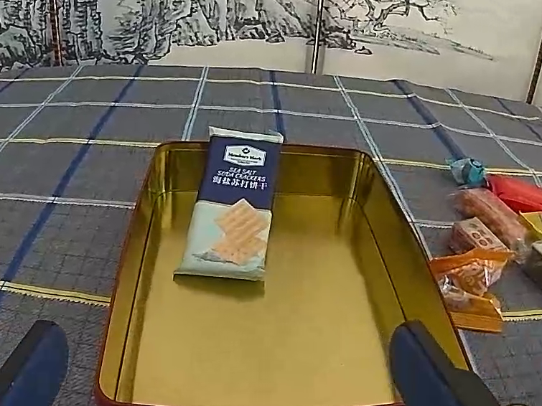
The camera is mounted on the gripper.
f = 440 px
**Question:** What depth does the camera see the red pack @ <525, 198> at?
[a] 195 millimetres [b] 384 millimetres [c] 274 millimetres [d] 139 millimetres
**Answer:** b

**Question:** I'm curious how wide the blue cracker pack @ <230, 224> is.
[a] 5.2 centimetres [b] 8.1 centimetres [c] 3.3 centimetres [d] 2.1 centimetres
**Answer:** a

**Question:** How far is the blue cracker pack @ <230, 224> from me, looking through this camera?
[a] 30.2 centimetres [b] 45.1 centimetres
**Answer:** a

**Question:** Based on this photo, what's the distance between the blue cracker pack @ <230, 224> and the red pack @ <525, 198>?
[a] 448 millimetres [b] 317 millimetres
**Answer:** b

